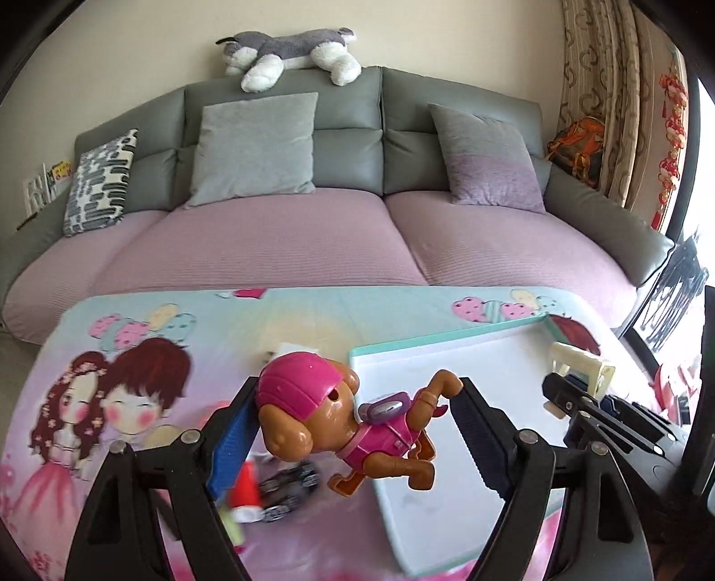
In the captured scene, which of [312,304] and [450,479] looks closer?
[450,479]

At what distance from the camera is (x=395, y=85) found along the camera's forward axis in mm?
842

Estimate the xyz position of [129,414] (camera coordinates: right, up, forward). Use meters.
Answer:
(-0.265, -0.137, 0.213)

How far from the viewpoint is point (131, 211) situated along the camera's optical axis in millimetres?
780

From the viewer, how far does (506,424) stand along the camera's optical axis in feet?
0.243

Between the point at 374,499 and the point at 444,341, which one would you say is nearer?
the point at 374,499

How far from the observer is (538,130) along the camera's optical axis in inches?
36.20

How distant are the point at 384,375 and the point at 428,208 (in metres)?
0.585

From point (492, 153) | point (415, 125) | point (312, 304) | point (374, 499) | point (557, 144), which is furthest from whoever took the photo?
point (557, 144)

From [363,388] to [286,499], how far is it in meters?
0.141

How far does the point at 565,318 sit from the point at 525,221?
0.467 meters

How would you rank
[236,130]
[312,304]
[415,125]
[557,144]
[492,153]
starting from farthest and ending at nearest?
[557,144] → [415,125] → [492,153] → [236,130] → [312,304]

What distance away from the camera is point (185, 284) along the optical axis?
42.9 centimetres

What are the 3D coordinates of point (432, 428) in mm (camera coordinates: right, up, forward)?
(74, -135, 241)

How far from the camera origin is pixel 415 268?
53.7cm

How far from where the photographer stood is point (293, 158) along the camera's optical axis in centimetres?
74.0

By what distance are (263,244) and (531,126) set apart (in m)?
1.237

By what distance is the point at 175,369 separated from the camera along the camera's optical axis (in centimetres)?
27.3

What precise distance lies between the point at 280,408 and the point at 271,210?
651 millimetres

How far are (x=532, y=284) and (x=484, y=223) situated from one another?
0.750 feet

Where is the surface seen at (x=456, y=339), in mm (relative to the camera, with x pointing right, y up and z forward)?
(119, -57, 312)

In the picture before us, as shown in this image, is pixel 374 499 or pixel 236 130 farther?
pixel 236 130

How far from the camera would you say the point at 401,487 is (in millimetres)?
194
